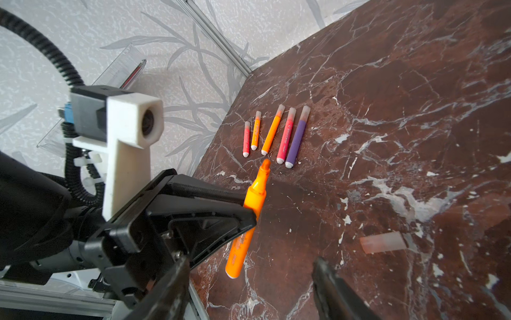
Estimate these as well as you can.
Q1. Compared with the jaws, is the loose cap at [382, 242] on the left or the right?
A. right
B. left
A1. A

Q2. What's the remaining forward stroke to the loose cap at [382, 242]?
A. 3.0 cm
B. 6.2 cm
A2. B

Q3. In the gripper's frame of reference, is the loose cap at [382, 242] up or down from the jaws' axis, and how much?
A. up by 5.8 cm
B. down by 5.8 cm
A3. B

